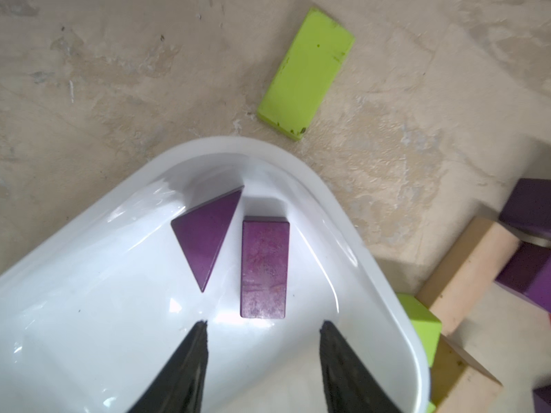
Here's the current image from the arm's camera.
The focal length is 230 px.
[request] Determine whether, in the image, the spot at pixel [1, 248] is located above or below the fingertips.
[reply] above
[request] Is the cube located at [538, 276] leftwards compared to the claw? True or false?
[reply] false
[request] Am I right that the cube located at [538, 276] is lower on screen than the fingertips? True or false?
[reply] false
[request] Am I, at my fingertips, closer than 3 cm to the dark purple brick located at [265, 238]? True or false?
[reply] false
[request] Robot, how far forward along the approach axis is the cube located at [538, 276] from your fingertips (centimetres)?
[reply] about 3.9 cm
